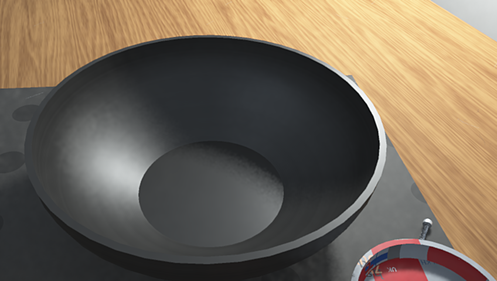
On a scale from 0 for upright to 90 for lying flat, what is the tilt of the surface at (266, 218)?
about 90°
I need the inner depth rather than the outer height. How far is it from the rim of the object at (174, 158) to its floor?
about 6 centimeters
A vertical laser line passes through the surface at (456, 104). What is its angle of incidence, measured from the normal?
about 0°
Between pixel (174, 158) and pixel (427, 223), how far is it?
about 18 centimeters
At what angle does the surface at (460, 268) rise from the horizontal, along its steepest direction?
about 68°
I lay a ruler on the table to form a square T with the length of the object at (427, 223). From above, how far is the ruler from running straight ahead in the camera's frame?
about 59°
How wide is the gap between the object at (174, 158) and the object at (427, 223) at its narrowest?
about 6 centimeters
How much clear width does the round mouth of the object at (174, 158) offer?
about 20 centimeters
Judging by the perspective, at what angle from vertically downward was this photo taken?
about 50°
